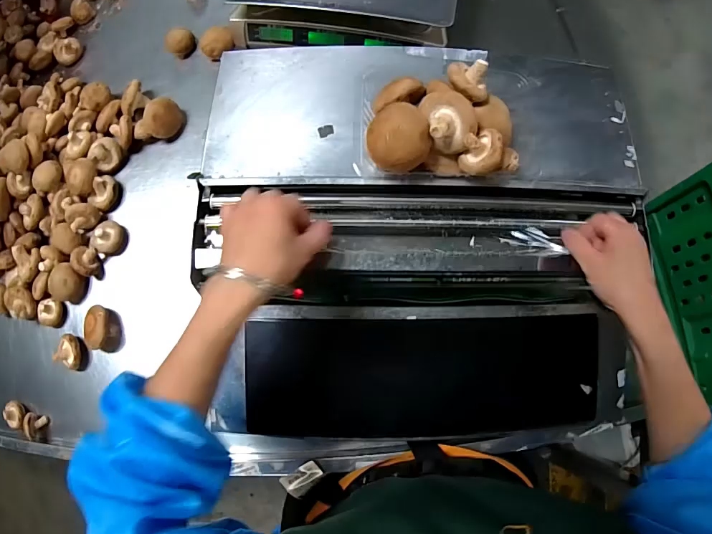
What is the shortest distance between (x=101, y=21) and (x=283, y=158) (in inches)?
25.36

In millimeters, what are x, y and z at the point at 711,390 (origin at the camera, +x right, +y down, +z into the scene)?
(463, 166, 421)

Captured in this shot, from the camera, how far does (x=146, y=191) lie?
600 millimetres

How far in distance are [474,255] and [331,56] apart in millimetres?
267

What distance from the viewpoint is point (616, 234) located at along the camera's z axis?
1.100ft

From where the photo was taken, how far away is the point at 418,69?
1.434 feet

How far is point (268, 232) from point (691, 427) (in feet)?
1.254

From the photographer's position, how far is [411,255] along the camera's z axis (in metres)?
0.409

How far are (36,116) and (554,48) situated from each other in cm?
87.5

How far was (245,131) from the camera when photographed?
17.13 inches

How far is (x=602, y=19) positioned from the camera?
2.099 ft

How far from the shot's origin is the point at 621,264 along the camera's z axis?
32.2 centimetres

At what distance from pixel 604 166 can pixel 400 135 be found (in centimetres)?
24.0

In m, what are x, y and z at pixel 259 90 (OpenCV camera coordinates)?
(-0.105, -0.190, 0.441)

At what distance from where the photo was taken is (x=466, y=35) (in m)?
0.630

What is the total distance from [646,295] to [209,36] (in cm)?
68.6

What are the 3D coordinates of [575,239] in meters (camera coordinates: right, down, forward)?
(0.202, -0.024, 0.371)

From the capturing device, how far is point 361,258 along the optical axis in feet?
1.342
